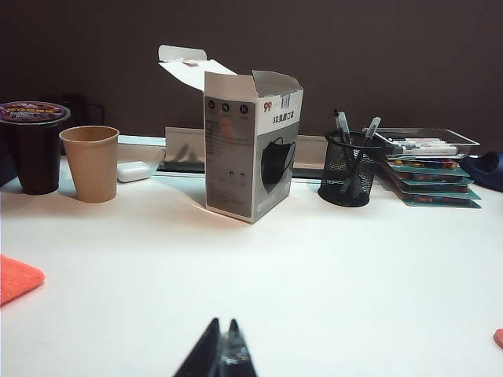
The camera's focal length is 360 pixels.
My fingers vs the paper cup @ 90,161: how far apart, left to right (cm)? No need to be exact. 22 cm to the left
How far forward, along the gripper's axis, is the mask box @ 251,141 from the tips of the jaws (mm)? 348 mm
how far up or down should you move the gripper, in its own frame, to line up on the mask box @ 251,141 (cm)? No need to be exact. 8 cm down
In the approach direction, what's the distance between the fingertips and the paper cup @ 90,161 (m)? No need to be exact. 0.37 m
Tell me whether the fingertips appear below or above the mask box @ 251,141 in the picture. below
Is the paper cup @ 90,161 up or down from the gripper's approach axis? down
